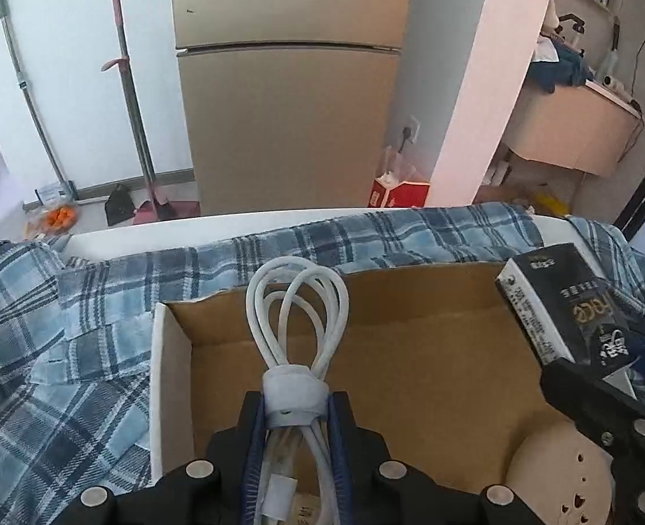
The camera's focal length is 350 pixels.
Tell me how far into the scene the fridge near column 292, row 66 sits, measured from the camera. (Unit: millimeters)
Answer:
724 millimeters
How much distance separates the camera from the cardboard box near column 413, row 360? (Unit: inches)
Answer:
7.0 inches
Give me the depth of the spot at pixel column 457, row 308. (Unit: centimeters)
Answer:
19.6 centimeters
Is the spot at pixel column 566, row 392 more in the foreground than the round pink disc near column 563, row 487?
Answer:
yes
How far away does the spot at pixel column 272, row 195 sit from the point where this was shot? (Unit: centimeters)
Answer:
100.8 centimeters
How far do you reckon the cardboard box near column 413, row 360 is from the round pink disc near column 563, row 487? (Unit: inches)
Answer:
4.4 inches
